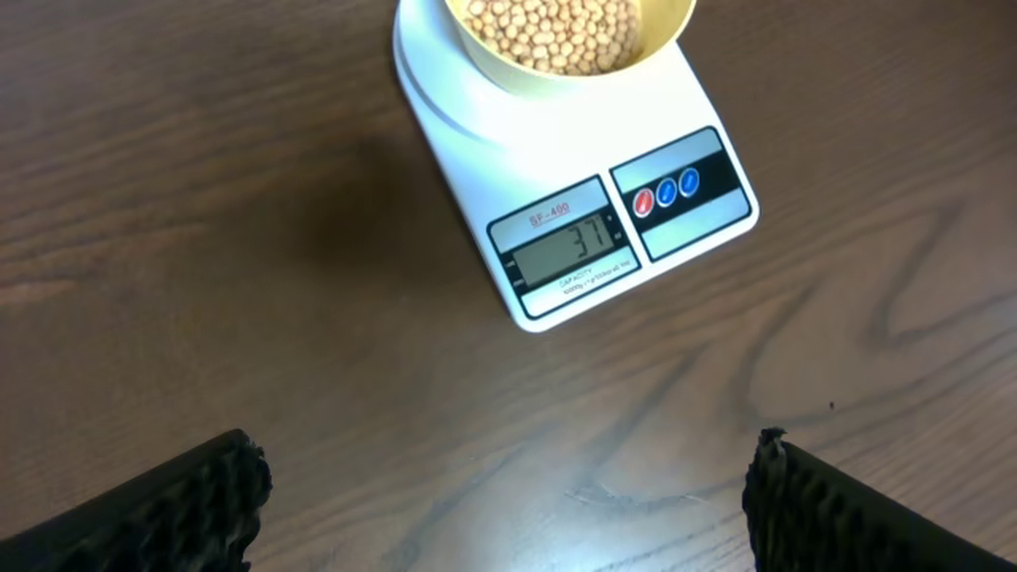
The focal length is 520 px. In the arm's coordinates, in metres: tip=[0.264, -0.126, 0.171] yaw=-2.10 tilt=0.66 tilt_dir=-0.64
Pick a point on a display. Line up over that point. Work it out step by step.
Display: pixel (568, 245)
Going straight down, the gripper lands at: (481, 420)
Offset right in the image ≈ 0.043 m
Offset up in the image ≈ 0.090 m
Image right, in the arm's axes = (cos(yaw), sin(yaw)) = (cos(-2.10), sin(-2.10)) = (-0.505, -0.863)
Image up, in the arm's axes = (-sin(yaw), cos(yaw)) = (0.863, -0.505)
Move = offset right × image right + offset up × image up = 0.043 × (-0.505, -0.863) + 0.090 × (0.863, -0.505) = (0.056, -0.083) m
Goal = tip + move = (0.264, -0.126) + (0.056, -0.083) = (0.320, -0.209) m
Distance to move = √(0.056² + (-0.083)²) = 0.100 m
Lined up before moving (within 0.02 m)? 0.100 ≥ 0.02, so no
